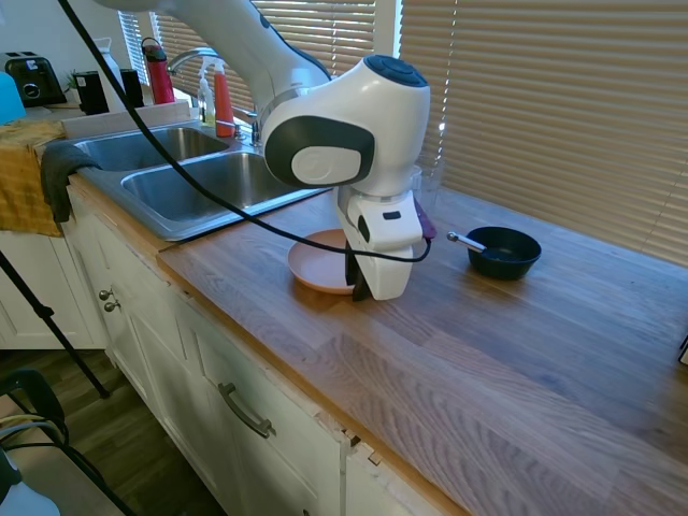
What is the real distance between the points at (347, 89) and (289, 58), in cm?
10.7
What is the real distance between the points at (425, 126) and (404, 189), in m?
0.075
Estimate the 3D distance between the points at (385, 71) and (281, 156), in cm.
12.6
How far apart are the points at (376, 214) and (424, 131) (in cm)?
10.2
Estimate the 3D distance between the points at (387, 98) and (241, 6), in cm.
17.0
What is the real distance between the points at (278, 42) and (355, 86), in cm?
12.0
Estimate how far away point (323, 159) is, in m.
0.414
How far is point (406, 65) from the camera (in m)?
0.424
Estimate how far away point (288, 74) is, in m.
0.452
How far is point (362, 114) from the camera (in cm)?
40.9
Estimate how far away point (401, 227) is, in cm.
47.8
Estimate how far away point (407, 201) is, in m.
0.498
